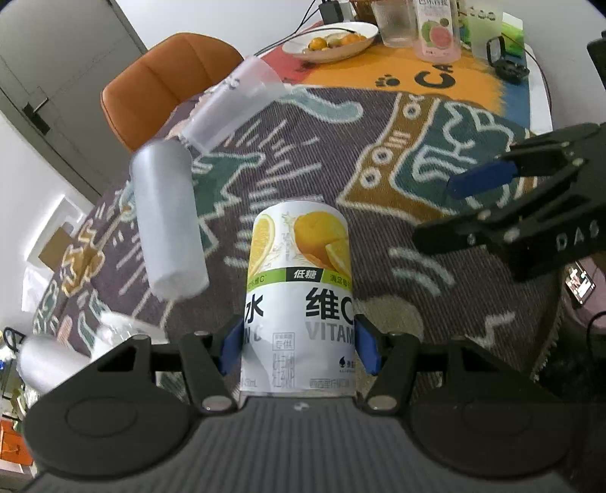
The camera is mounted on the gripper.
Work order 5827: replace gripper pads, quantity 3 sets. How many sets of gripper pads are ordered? The work order calls for 3 sets of gripper pads.
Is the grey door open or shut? The grey door looks shut.
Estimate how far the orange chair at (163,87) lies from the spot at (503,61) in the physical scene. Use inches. 32.9
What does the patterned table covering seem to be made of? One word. Fabric
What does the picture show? A black gripper with blue pads holds a printed container with lemons on it, over a table with a patterned cloth, translucent cups, a bowl of fruit and another gripper arm.
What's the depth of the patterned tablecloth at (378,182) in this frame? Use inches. 9.7
